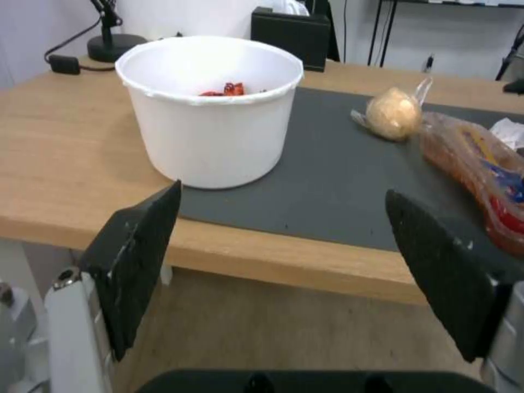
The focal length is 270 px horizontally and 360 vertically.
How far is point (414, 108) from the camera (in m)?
0.41
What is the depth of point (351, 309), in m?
1.17
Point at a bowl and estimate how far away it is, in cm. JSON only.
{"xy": [209, 130], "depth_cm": 26.6}
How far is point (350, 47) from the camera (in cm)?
286.5
